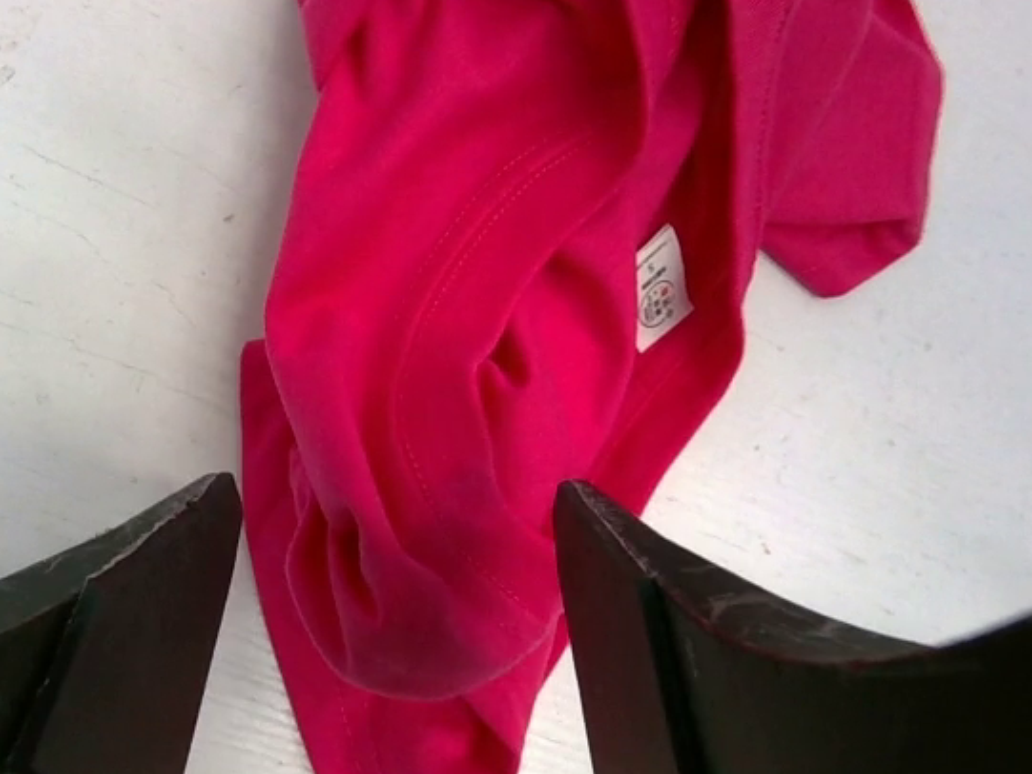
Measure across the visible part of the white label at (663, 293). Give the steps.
Actual span ≈ 3.3 cm
Endpoints: (662, 227), (664, 334)
Span in pixels = √((664 − 662)² + (334 − 227)²) = 107 px
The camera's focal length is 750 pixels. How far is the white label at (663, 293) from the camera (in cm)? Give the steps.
Distance = focal length × actual span / span in pixels = 750 × 3.3 / 107 = 23.1 cm
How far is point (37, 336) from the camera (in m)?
0.190
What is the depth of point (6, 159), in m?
0.188
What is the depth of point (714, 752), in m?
0.067
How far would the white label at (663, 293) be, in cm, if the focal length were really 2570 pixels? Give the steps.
Distance = focal length × actual span / span in pixels = 2570 × 3.3 / 107 = 79.3 cm
